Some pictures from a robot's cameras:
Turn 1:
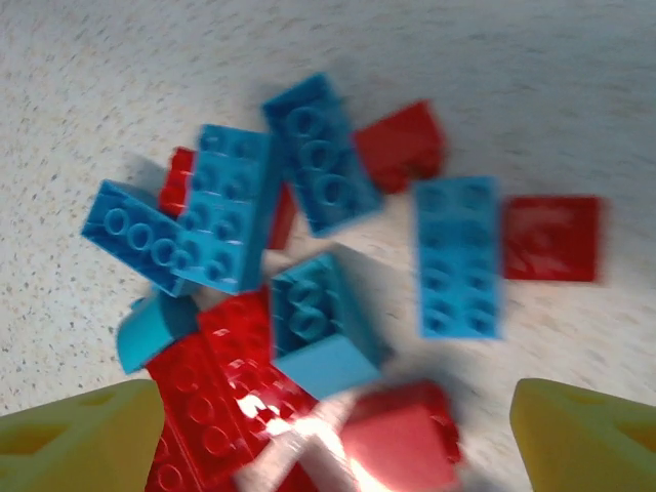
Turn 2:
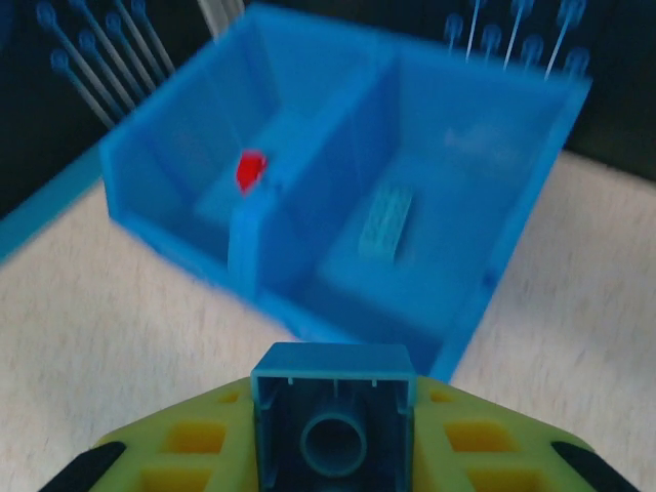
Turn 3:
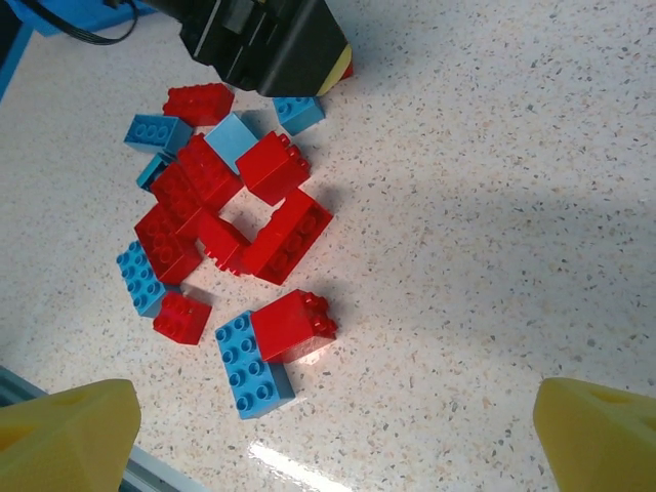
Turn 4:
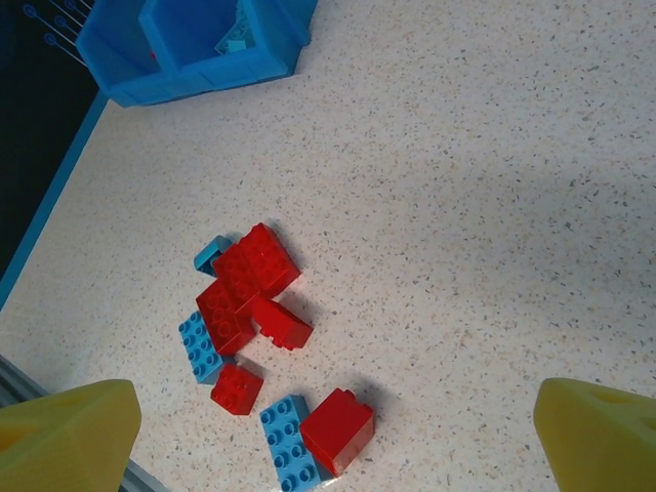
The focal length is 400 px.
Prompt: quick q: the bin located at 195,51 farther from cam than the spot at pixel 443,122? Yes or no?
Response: Yes

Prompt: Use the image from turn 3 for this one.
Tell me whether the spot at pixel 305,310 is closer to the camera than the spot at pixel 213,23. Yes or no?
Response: No

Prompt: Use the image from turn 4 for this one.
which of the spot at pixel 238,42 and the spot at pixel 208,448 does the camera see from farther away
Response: The spot at pixel 238,42

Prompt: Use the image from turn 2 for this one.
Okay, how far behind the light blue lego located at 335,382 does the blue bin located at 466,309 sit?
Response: 12.9 cm

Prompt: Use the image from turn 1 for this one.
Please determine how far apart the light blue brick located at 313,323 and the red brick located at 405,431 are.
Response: 5.4 cm

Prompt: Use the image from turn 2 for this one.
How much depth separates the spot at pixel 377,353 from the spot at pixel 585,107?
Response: 25.8 cm

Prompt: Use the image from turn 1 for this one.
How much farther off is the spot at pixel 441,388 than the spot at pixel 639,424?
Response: 10.2 cm

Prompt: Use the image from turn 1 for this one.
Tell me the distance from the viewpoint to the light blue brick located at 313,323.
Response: 16.7 cm

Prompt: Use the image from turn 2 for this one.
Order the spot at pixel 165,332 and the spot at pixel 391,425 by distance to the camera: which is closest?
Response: The spot at pixel 391,425

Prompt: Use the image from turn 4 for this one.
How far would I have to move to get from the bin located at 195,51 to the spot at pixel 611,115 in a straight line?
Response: 45.3 cm

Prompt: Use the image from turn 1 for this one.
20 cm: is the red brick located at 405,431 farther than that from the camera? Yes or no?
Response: No

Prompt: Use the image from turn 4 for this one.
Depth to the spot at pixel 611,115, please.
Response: 28.0 cm

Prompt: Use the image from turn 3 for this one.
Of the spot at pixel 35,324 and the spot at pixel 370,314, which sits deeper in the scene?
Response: The spot at pixel 35,324

